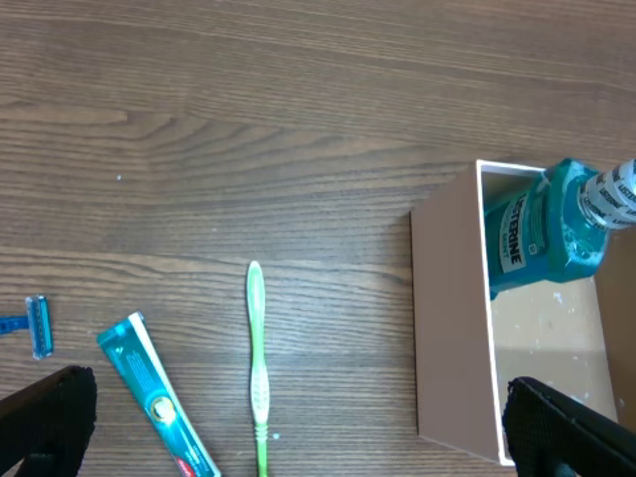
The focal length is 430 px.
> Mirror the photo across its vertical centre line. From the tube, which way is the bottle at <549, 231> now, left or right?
left
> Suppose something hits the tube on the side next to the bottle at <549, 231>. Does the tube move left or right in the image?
left
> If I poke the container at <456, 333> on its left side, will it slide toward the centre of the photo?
no
